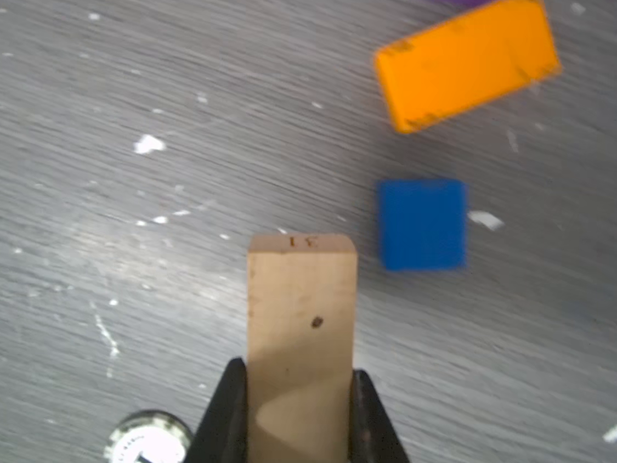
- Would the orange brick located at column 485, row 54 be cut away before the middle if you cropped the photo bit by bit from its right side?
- yes
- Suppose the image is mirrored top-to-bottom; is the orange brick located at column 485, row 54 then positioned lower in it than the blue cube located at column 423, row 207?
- yes
